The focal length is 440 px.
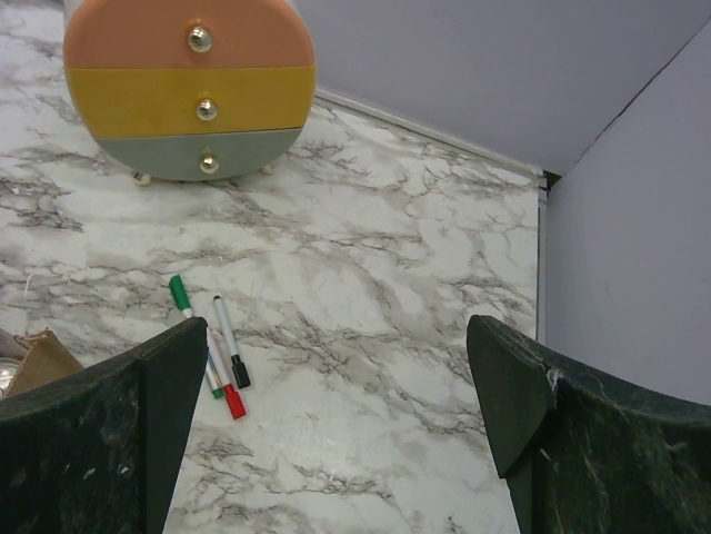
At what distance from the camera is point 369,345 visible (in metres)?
0.499

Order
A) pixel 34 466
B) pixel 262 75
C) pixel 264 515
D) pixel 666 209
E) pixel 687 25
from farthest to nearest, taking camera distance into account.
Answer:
pixel 687 25 > pixel 666 209 > pixel 262 75 > pixel 264 515 > pixel 34 466

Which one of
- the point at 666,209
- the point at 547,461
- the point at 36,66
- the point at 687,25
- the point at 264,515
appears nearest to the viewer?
the point at 547,461

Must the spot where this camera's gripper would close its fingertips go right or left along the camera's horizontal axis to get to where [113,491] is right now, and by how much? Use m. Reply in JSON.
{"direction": "left", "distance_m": 0.043}

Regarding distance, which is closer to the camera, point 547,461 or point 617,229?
point 547,461

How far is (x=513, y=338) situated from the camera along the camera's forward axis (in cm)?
11.6

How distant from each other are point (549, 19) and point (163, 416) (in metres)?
0.631

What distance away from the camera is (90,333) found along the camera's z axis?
17.15 inches

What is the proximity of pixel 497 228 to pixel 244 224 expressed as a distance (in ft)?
1.159

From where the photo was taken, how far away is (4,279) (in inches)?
17.32

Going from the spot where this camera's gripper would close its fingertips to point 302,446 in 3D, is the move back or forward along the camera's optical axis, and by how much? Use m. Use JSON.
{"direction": "forward", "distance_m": 0.283}

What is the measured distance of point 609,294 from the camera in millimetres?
518

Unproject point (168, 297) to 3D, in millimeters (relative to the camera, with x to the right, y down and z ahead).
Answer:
(-204, 31, 471)

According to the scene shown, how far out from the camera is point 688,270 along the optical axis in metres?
0.418

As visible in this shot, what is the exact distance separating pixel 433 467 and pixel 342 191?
0.357 meters

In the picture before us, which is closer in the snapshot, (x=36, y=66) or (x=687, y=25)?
(x=687, y=25)

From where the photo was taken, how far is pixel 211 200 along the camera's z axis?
0.540 meters

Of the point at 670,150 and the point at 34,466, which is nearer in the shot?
the point at 34,466

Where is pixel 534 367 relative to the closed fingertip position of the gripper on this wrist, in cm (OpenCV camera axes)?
(4.6, 0.3, -5.3)

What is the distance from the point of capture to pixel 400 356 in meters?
0.502

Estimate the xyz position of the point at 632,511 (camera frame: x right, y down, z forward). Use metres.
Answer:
(0.043, 0.038, 0.067)

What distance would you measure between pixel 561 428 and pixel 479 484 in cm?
42.7

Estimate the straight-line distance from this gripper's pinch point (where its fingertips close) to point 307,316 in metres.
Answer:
0.354

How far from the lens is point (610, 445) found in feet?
0.224

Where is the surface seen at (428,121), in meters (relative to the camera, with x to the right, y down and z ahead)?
(0.114, -0.237, 0.703)

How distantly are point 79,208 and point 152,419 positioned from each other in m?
0.485

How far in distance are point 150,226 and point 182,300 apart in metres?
0.108
